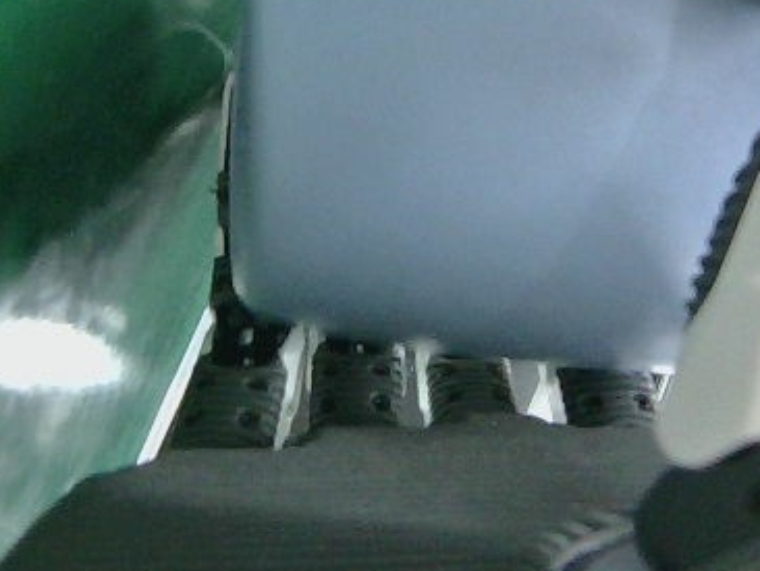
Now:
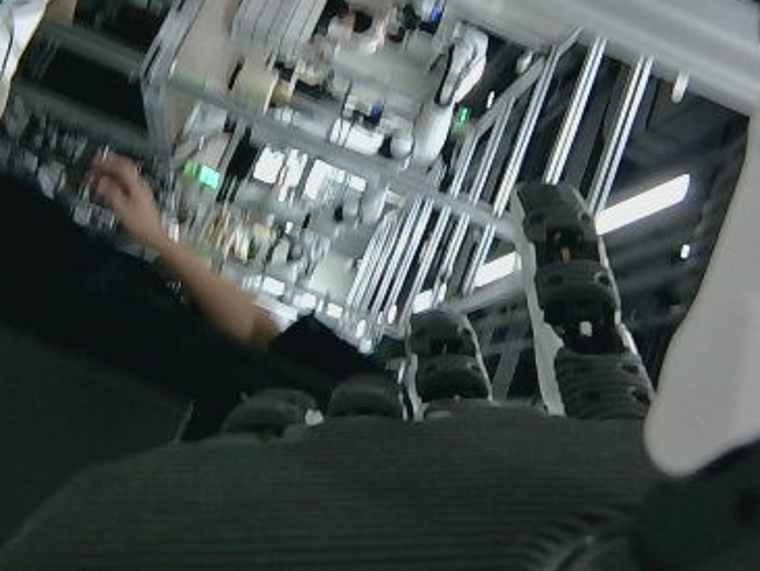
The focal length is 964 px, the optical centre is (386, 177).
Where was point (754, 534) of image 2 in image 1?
on the gripper
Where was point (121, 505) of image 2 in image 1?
on the gripper
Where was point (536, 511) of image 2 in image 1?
on the gripper
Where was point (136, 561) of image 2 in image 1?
on the gripper
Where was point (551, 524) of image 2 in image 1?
on the gripper
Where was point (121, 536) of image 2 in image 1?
on the gripper
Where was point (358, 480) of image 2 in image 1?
on the gripper
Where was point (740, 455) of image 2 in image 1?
on the gripper
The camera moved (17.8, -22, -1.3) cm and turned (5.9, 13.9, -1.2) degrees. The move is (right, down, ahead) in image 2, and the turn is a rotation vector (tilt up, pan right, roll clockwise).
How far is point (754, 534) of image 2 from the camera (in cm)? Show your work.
In image 1: it moves with the camera, so can't triangulate
Depth by eye ≈ 6.8 cm
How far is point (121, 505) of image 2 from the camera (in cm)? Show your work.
In image 1: it moves with the camera, so can't triangulate
Depth by eye ≈ 8.7 cm
